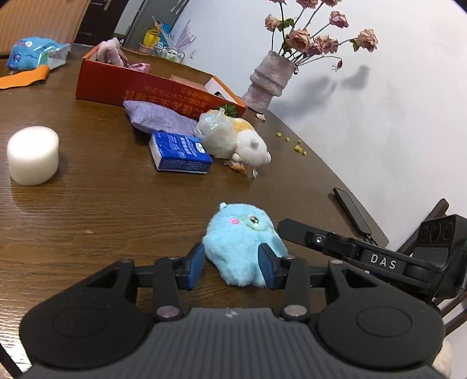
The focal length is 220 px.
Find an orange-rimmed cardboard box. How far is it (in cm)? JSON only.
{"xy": [106, 83], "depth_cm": 27.2}
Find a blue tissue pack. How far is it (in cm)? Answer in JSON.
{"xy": [179, 153], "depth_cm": 25.8}
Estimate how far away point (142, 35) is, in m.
2.163
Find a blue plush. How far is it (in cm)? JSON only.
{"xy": [235, 232], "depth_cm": 18.0}
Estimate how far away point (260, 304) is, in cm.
18.8
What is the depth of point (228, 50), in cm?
130.1
